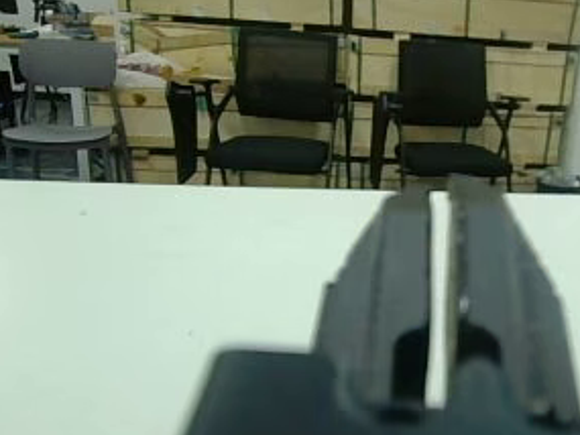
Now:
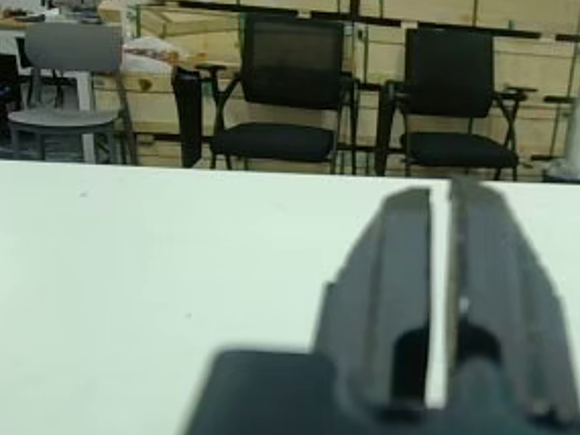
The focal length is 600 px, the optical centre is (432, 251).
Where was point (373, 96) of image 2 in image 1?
[367, 107]
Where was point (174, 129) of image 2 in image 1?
[168, 143]
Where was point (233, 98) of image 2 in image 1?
[227, 111]
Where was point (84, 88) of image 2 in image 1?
[78, 104]
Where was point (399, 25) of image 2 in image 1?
[392, 37]
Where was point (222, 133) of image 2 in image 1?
[217, 146]
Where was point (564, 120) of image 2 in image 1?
[557, 128]
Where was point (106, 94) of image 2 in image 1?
[101, 109]
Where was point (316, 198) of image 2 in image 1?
[312, 212]
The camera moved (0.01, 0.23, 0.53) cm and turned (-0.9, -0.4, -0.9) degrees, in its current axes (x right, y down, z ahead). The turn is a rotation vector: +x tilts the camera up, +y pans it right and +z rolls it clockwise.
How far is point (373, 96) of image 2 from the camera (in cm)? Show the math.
In image 1: (367, 107)
Lens distortion: small
Without the rotation = (367, 107) rotated by (0.9, 0.4, 0.9) degrees = (373, 96)
Parallax in x = 373 - 373 = 0 px, too small to triangulate
Depth ≈ 257.3 cm
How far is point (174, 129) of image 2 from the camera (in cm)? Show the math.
In image 1: (168, 143)
Lens distortion: small
Without the rotation = (168, 143) rotated by (0.9, 0.4, 0.9) degrees = (174, 129)
Parallax in x = 174 - 174 = 0 px, too small to triangulate
Depth ≈ 252.0 cm
